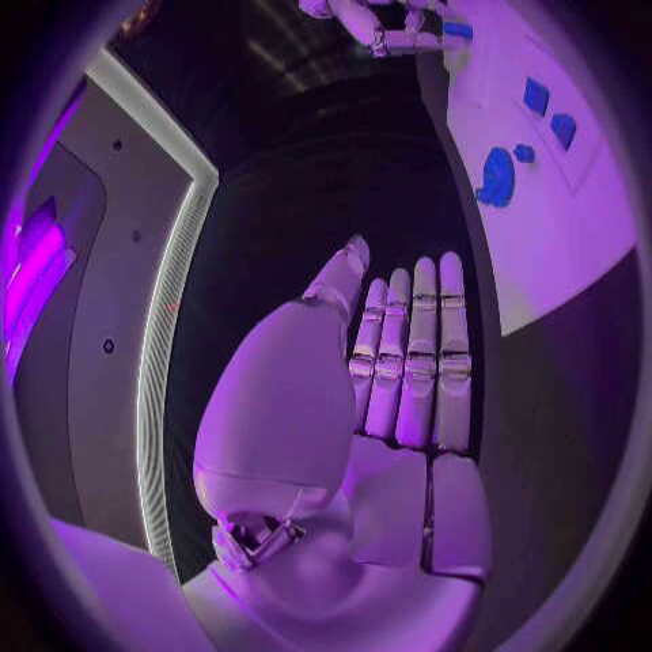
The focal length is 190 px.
<question>depth from camera for pixel (249, 279)</question>
<answer>37.5 inches.</answer>
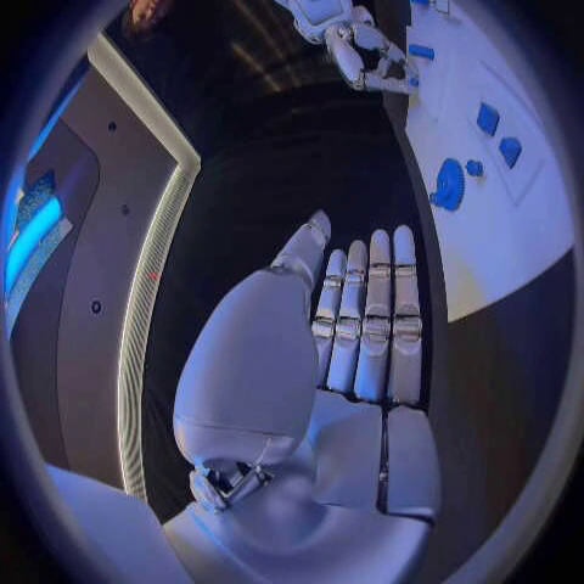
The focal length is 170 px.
<question>depth from camera for pixel (281, 150)</question>
<answer>42.3 inches.</answer>
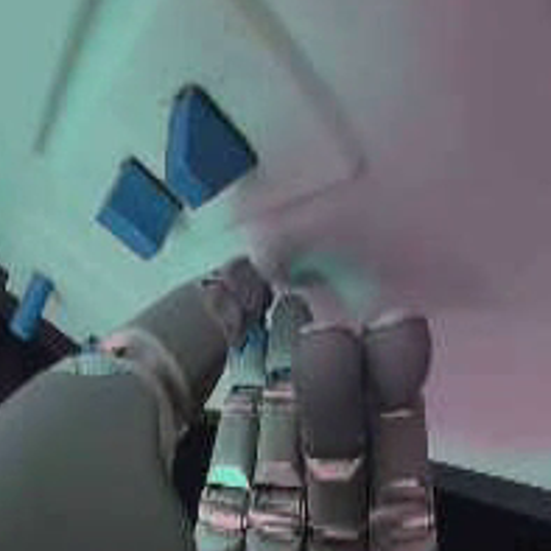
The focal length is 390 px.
<question>depth from camera for pixel (102, 71)</question>
<answer>3.8 inches.</answer>
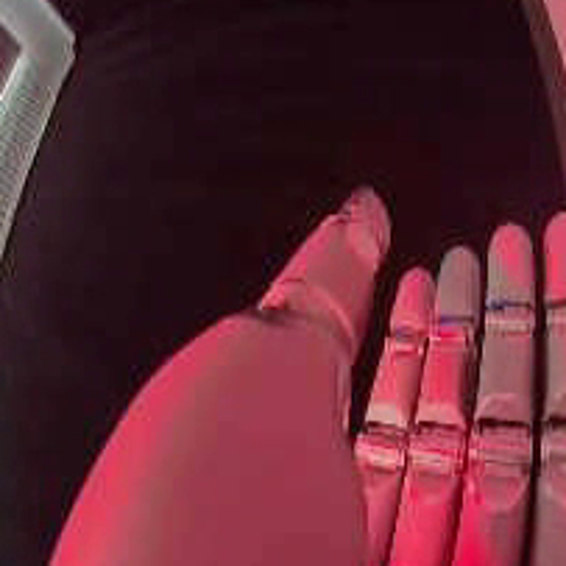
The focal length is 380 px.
<question>depth from camera for pixel (163, 96)</question>
<answer>48.0 inches.</answer>
